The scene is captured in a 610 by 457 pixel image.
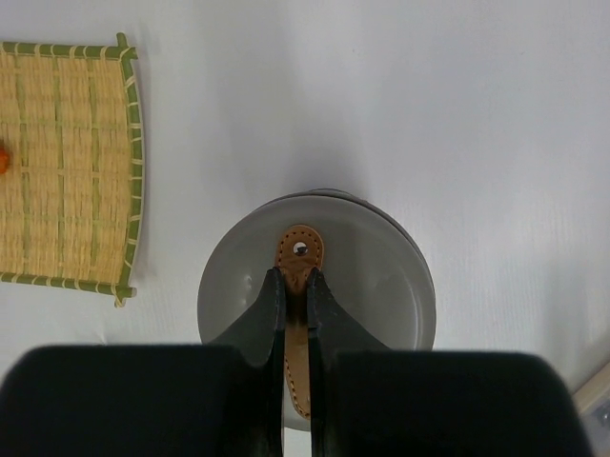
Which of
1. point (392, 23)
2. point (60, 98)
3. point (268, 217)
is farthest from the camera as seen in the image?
point (60, 98)

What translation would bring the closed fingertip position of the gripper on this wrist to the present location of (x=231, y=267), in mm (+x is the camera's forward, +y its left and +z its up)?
(11, 31, 4)

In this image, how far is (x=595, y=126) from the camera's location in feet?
0.95

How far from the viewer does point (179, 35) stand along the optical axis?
306 millimetres

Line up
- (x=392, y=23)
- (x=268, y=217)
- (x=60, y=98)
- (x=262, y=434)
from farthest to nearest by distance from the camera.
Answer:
1. (x=60, y=98)
2. (x=392, y=23)
3. (x=268, y=217)
4. (x=262, y=434)

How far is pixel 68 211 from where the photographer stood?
33.3 cm

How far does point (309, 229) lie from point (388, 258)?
0.122ft

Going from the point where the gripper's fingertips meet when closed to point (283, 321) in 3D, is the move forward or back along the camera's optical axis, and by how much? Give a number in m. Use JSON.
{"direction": "back", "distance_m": 0.052}

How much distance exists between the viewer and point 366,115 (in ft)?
1.00

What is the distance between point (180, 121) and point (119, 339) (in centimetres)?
21.2

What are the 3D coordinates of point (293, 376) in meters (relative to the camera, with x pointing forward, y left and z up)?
(0.140, 0.005, -0.055)

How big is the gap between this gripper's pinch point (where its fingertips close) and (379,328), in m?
0.04

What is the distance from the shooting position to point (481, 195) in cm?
30.5

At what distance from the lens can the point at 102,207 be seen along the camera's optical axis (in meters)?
0.33

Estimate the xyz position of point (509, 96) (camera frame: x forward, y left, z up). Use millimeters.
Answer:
(293, -161, 108)

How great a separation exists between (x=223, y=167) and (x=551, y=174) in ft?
0.89

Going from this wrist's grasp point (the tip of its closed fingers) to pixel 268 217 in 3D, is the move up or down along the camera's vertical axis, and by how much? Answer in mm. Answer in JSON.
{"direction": "up", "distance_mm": 25}

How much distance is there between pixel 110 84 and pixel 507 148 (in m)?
0.33

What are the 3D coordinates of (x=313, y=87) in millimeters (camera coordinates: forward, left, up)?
(304, -5, 119)

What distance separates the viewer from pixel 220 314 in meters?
0.16

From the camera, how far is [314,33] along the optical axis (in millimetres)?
298

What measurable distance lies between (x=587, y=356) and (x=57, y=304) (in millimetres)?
482

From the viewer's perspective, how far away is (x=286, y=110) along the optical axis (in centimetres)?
30.8

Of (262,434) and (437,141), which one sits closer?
(262,434)

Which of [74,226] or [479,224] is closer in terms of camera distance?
[479,224]

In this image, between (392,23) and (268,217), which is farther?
(392,23)
